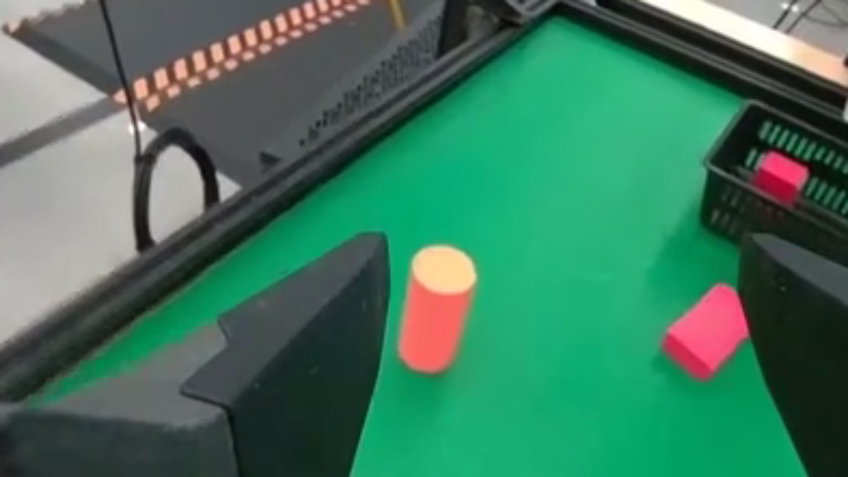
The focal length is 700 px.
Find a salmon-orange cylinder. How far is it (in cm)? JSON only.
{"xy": [439, 298], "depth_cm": 31.8}
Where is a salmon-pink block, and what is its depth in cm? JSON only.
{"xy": [706, 335], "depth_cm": 38.6}
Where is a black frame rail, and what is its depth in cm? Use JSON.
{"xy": [7, 374], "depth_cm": 29.2}
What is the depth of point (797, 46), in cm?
72.6
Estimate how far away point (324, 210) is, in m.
0.424
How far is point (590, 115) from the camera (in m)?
0.560
